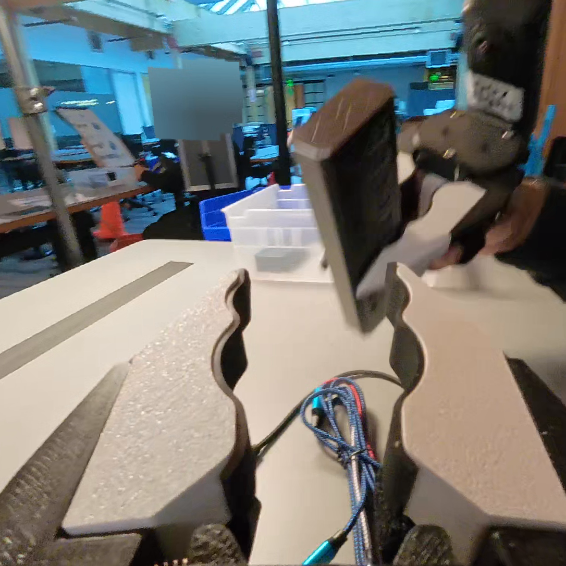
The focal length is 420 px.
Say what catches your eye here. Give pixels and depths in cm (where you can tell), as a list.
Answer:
- dark strip (91, 318): 52.8 cm
- hub (353, 204): 20.2 cm
- blue bin (215, 215)

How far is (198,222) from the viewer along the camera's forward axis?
7.856ft

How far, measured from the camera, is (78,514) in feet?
0.21

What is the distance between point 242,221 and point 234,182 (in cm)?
156.8

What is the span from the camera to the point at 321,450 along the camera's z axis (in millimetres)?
278

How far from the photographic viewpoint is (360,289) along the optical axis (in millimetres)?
246

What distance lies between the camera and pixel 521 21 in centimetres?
21.4

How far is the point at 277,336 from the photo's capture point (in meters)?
0.44

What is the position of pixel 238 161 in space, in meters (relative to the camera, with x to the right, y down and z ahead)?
(-0.210, -0.600, 2.185)

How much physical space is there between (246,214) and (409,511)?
0.51 meters

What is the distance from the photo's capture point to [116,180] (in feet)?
8.67

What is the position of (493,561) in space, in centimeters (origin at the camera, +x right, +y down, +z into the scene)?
(3.1, 4.0, 5.6)

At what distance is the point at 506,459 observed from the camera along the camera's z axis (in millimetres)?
66
